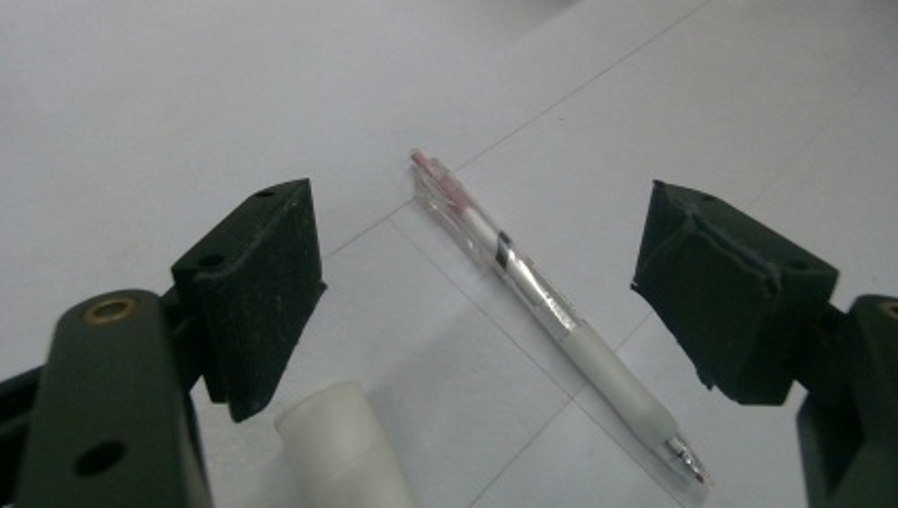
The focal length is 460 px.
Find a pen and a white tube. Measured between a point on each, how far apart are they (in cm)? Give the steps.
Pen: at (647, 418), depth ~ 13.5 cm
White tube: at (342, 458), depth ~ 11.1 cm
Gap in the image plane ~ 8.5 cm
Depth gap = 13.5 - 11.1 = 2.4 cm
Straight-line distance = sqrt(gap in the image plane**2 + depth gap**2) = sqrt(8.5**2 + 2.4**2) = 8.8 cm
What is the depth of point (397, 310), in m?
0.154
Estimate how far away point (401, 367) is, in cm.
14.3
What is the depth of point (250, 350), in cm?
7.8
